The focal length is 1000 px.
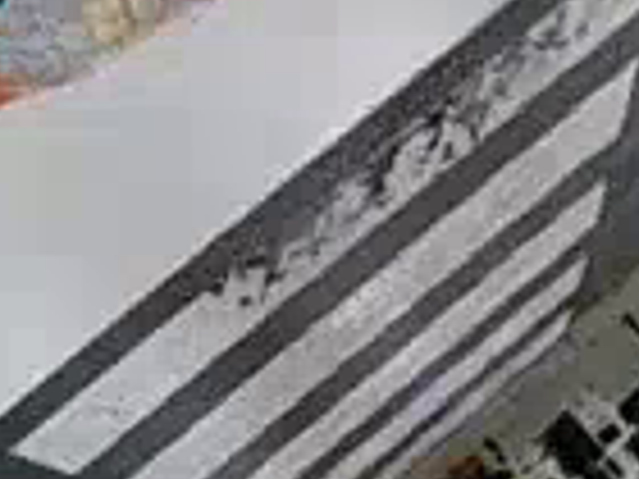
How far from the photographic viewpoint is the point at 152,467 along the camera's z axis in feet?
10.347

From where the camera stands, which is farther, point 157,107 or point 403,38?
point 403,38

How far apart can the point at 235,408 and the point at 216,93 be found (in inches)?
111.15

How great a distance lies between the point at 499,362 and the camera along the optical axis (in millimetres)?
5690

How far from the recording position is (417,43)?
2.070 ft

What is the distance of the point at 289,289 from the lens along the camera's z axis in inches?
111.20

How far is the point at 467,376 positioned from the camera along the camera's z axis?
538.2cm

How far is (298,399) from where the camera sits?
3.639 meters

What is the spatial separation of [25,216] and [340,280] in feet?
8.388

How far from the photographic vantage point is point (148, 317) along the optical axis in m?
2.380

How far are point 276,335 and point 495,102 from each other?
953 millimetres

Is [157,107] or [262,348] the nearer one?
[157,107]

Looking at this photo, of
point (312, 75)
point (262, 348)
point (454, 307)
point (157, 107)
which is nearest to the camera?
point (157, 107)

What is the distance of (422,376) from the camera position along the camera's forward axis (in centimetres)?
467.6

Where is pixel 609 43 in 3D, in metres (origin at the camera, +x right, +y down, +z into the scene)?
(0.905, -0.610, 3.073)

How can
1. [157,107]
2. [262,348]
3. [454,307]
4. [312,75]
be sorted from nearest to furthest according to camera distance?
[157,107], [312,75], [262,348], [454,307]

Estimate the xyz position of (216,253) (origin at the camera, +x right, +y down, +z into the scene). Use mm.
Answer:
(-241, 35, 2384)

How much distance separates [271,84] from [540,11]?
7.148ft

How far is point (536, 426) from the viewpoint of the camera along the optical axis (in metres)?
8.237

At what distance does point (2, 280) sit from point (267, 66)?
178 mm

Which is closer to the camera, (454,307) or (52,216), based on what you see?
(52,216)

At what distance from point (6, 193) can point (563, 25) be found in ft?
8.136

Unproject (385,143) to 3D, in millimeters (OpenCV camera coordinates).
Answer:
(173, -244, 2559)
